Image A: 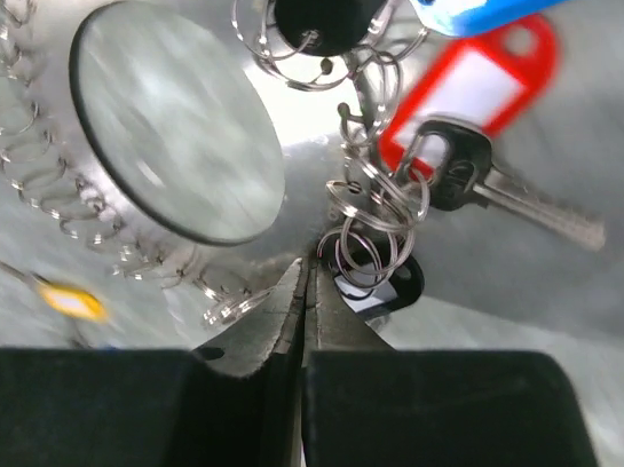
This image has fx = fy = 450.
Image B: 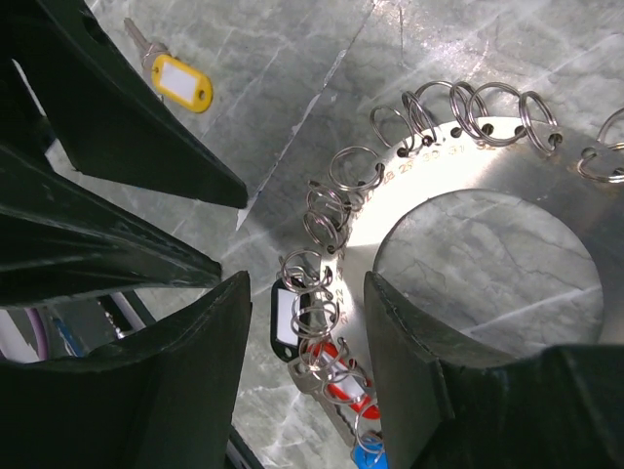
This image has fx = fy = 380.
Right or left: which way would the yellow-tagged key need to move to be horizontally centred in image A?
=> right
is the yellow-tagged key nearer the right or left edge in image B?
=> left
